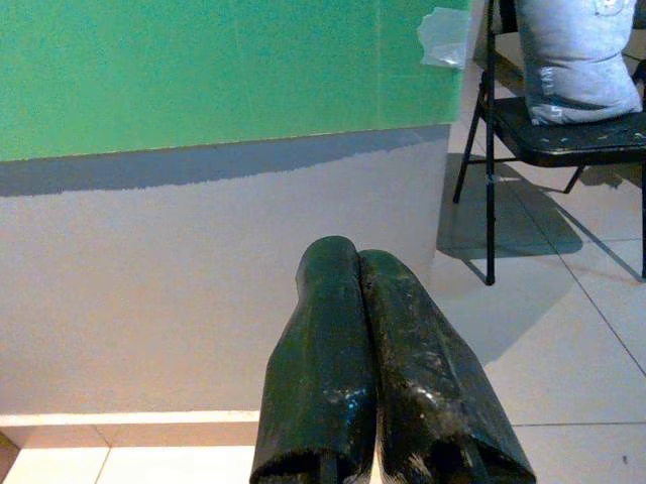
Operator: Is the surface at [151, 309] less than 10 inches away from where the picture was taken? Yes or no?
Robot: No
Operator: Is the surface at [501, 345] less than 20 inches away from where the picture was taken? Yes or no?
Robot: No
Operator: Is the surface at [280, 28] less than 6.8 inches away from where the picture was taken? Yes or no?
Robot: No
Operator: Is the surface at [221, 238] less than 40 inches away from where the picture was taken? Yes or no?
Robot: Yes
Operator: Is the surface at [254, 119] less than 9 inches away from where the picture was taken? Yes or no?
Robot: No
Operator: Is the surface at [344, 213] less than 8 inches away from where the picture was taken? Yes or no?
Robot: No
